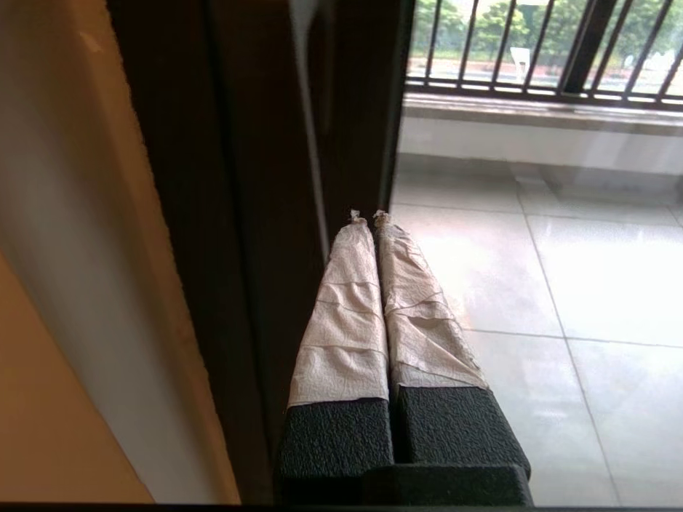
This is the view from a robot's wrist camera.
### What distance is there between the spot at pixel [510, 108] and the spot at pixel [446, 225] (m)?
My estimate is 0.6 meters.

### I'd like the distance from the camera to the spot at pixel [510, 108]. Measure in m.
Its depth is about 1.9 meters.

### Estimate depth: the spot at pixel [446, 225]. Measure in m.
Close to 1.8 meters.

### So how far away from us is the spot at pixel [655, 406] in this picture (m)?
It's roughly 1.3 meters from the lens.

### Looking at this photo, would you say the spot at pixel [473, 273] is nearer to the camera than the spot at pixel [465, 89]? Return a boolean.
true

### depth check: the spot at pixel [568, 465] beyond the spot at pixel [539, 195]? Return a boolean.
false

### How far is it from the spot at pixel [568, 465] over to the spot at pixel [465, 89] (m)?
About 1.5 meters, straight-line.

